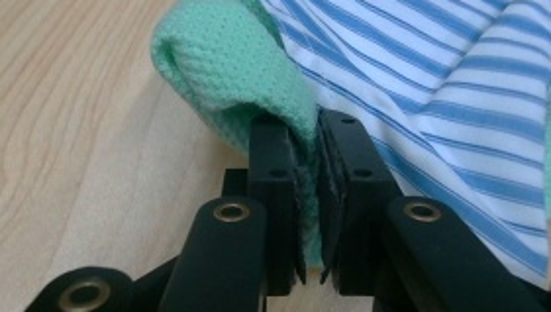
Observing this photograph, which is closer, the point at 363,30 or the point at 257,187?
the point at 257,187

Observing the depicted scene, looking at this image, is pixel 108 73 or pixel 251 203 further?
pixel 108 73

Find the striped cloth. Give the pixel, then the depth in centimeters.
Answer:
[455,44], 13.2 centimeters

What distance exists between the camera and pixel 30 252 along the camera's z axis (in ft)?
0.40

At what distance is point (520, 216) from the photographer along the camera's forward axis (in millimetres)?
104

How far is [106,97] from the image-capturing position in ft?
0.47

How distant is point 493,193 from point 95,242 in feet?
0.36

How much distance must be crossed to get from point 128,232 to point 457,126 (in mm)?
97

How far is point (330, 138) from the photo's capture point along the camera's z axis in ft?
0.31

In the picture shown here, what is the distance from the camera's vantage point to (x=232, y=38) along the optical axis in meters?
0.10

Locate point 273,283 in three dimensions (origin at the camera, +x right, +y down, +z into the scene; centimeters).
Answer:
(0.0, 2.5, 8.5)

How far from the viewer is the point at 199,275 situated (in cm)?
6.0

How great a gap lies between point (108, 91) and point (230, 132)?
0.191 feet

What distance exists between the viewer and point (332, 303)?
0.389 feet

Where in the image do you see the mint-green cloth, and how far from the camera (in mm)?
(240, 73), 94 mm

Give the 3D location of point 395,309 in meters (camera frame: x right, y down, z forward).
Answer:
(0.021, 0.027, 0.076)

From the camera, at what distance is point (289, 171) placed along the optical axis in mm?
82

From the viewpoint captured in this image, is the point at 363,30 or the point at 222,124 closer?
the point at 222,124

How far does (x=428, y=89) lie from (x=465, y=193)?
0.04 metres
